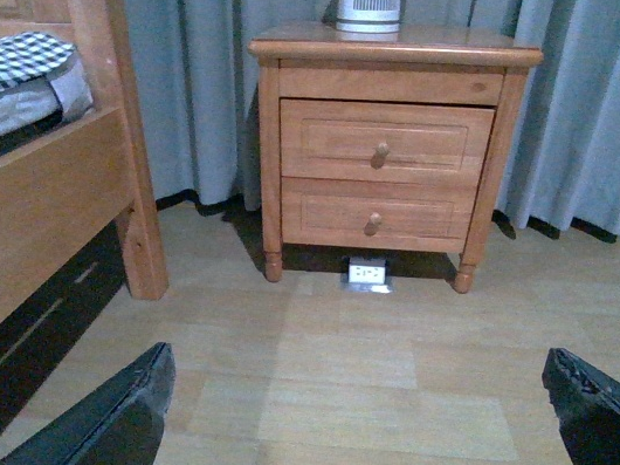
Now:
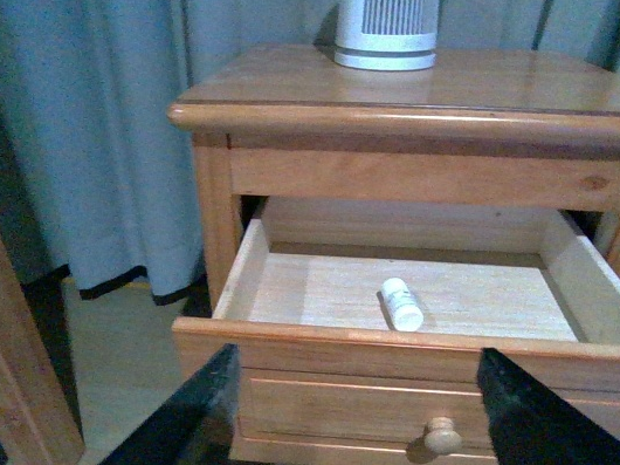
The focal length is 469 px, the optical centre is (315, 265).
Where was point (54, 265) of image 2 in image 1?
hidden
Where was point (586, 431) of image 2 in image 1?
on the gripper
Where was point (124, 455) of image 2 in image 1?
on the gripper
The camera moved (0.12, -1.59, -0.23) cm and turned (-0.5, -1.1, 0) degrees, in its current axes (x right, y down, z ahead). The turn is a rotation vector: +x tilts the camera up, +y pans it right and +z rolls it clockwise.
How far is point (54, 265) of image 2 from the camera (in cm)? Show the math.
In image 1: hidden, so can't triangulate
Depth ~ 91.7 cm
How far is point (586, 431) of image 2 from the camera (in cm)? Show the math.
In image 1: it moves with the camera, so can't triangulate
Depth ~ 7.3 cm
